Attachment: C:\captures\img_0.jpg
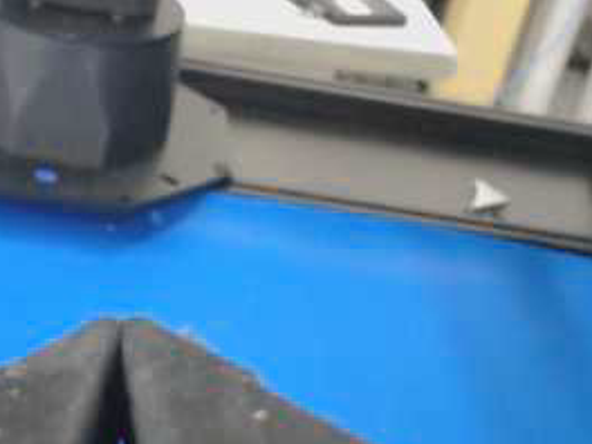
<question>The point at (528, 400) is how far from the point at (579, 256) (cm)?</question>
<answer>About 16.1 centimetres.</answer>
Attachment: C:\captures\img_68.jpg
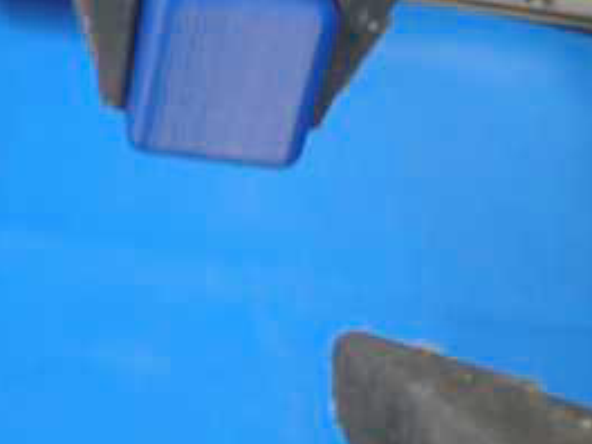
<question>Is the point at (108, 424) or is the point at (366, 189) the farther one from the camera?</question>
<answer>The point at (366, 189).</answer>
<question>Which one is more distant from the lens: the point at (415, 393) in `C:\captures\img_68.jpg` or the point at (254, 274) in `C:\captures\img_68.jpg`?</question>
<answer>The point at (254, 274) in `C:\captures\img_68.jpg`.</answer>
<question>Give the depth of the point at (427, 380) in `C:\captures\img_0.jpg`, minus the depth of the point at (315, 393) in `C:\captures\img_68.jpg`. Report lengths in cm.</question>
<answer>15.6 centimetres.</answer>
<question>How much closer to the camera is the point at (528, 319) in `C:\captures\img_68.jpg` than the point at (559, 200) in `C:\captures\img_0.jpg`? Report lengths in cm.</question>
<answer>29.2 centimetres.</answer>
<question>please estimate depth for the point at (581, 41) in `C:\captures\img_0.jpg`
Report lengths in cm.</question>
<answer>About 247.0 centimetres.</answer>
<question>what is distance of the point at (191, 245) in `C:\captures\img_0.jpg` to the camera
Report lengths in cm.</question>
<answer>About 76.1 centimetres.</answer>
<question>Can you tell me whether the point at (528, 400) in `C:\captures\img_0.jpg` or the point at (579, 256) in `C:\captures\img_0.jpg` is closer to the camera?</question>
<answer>The point at (528, 400) in `C:\captures\img_0.jpg`.</answer>
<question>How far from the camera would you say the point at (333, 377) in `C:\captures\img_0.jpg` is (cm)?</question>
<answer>About 69.3 centimetres.</answer>
